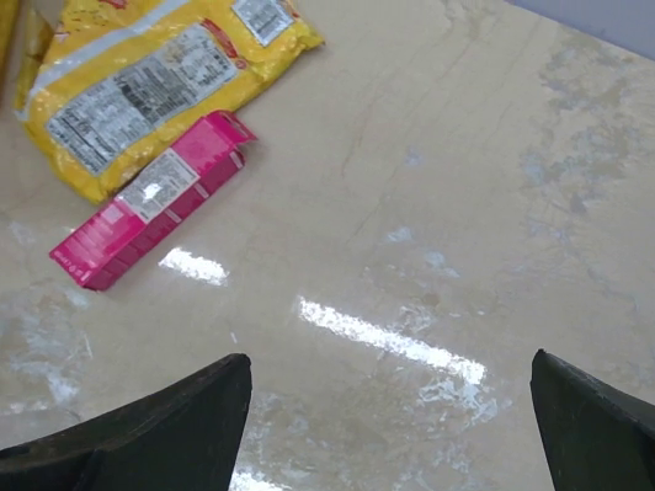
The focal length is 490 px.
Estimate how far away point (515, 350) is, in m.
0.415
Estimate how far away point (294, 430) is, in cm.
39.1
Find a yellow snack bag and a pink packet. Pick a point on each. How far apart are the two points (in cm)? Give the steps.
Yellow snack bag: at (133, 68), depth ≈ 37.8 cm
Pink packet: at (185, 175), depth ≈ 37.3 cm
Offset in the image plane ≈ 9.7 cm
Depth offset = 37.8 − 37.3 = 0.5 cm
Distance = √(offset in the image plane² + depth offset²) = √(9.7² + 0.5²) = 9.7 cm
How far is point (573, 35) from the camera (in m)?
0.455
